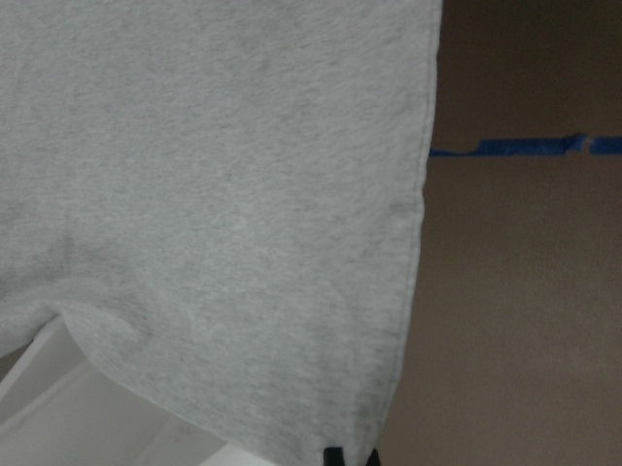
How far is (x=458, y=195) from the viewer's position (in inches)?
10.83

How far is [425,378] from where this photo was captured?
321mm

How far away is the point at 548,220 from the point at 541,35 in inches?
4.06

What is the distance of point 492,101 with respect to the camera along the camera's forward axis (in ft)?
0.827

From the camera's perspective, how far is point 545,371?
294 millimetres

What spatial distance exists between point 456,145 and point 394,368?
0.149m

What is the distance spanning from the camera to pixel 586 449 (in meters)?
0.302

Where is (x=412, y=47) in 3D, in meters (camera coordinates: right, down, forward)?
(0.050, -0.091, 0.222)

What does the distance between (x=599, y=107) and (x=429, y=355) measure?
18.6 centimetres

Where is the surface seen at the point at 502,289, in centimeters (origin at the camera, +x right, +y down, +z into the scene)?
(12.1, 3.7, 28.6)

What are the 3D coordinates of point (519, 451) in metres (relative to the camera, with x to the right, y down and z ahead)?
(0.146, 0.156, 0.317)

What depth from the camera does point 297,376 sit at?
0.193 metres

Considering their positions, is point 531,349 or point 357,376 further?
point 531,349

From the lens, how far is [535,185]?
0.261 m

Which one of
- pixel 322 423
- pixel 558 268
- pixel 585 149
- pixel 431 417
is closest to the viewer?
pixel 322 423

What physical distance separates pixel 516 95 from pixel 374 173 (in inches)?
4.02

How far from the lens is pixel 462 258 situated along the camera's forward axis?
11.29 inches

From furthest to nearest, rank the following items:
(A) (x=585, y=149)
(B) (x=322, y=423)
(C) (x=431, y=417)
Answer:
1. (C) (x=431, y=417)
2. (A) (x=585, y=149)
3. (B) (x=322, y=423)

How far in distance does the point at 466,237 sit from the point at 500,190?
0.035 meters

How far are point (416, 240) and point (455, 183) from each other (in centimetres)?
9.9

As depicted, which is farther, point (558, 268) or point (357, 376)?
point (558, 268)

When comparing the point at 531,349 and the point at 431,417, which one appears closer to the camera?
the point at 531,349

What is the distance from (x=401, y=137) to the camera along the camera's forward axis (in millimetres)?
212
